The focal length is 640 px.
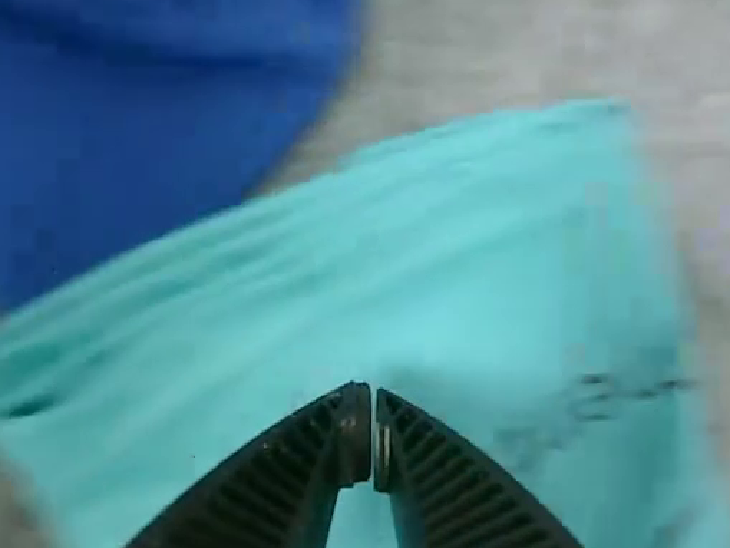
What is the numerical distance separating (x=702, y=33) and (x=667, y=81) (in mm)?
17

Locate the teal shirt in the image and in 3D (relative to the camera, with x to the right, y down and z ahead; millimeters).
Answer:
[488,283], at (30, 2, 157)

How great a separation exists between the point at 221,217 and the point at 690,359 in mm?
133

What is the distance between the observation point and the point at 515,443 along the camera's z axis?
0.16 metres

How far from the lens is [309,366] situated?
0.15 metres

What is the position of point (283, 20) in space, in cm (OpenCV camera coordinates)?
(-1.8, -5.7, 15.0)

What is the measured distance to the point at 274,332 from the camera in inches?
6.00

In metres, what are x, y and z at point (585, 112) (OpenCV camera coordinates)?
(0.059, -0.043, 0.169)

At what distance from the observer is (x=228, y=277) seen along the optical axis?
0.496 ft

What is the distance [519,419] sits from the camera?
15.7cm

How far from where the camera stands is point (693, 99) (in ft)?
0.57

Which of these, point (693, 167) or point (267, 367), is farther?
point (693, 167)

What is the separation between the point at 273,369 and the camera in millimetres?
152

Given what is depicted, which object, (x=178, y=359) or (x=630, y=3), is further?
(x=630, y=3)

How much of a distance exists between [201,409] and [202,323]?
20mm

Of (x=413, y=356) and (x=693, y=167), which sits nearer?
(x=413, y=356)

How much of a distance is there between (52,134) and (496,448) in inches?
4.95

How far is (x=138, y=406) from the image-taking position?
14.9cm
